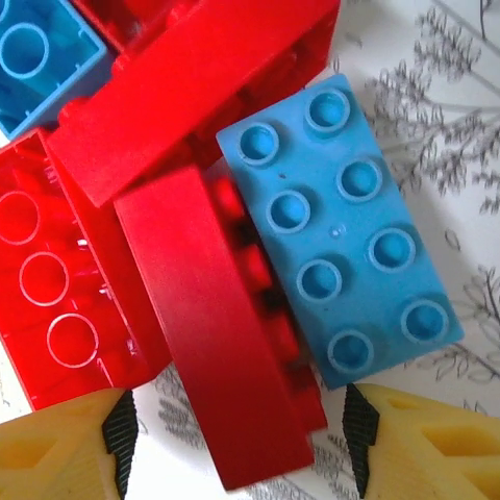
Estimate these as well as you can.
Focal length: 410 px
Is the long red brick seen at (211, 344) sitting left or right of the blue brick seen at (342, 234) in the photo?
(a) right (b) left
(b)

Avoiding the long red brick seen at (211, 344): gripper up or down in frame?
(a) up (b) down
(b)

